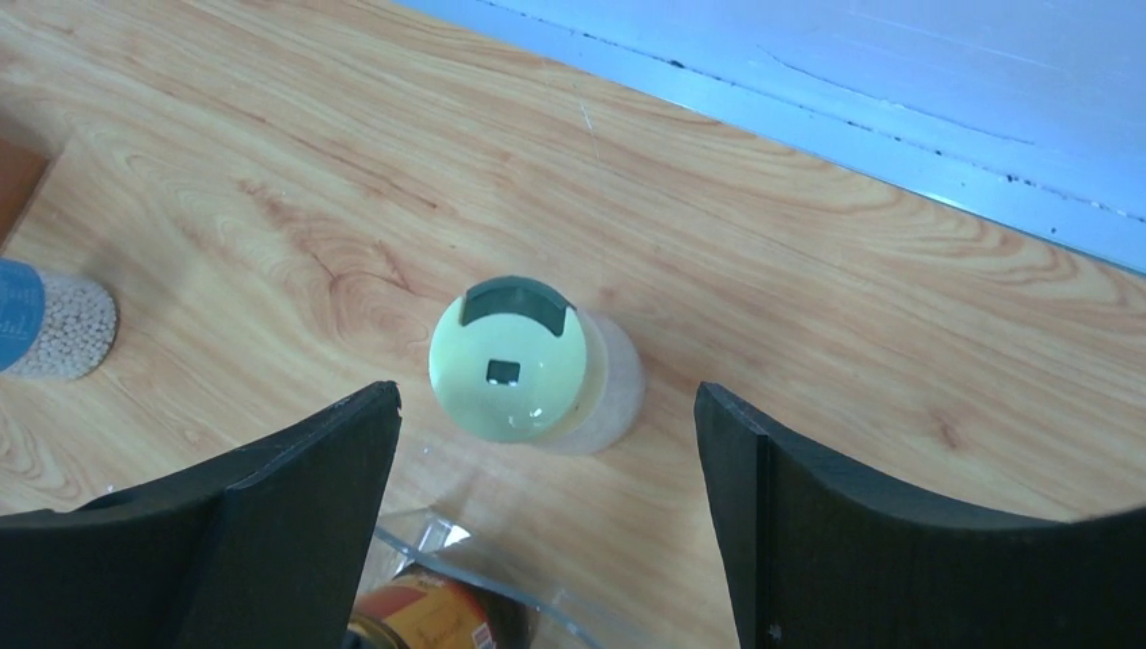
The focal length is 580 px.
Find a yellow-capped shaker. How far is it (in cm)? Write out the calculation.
Position in the image: (519, 358)
Edge pixels: (523, 443), (551, 287)
Span in pixels = √((551 - 523)² + (443 - 287)²) = 158 px
True span ≈ 4.4 cm
Depth = focal length · true span / span in pixels = 580 · 4.4 / 158 = 16.2 cm
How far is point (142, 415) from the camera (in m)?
0.31
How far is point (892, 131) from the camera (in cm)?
26.8
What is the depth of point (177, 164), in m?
0.34
